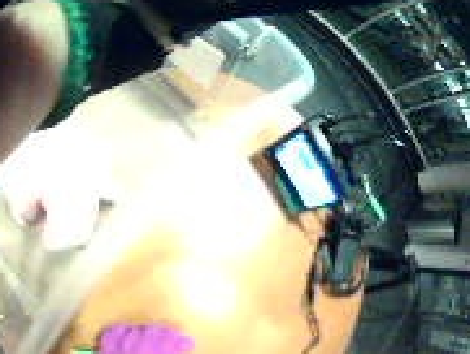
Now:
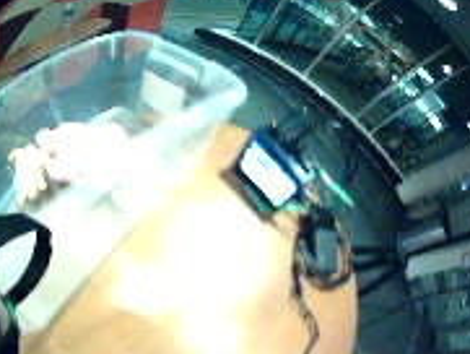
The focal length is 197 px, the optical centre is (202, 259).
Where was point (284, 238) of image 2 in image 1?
[307, 240]
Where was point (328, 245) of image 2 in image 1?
[348, 256]
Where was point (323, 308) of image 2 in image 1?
[329, 313]
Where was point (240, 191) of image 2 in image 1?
[270, 181]
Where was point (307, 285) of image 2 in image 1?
[320, 290]
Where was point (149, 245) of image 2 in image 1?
[165, 243]
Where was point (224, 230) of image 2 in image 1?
[248, 228]
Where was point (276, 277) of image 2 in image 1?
[292, 276]
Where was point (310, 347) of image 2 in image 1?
[309, 348]
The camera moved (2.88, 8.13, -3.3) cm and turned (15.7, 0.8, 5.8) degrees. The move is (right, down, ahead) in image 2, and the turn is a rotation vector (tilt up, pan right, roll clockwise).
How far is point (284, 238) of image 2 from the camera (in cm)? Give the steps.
Match in image 1: (307, 240)
Lens distortion: too large to triangulate
Depth by eye: about 37.8 cm
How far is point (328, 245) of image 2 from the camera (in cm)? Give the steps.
Match in image 1: (348, 256)
Lens distortion: too large to triangulate
Depth by eye: about 36.5 cm
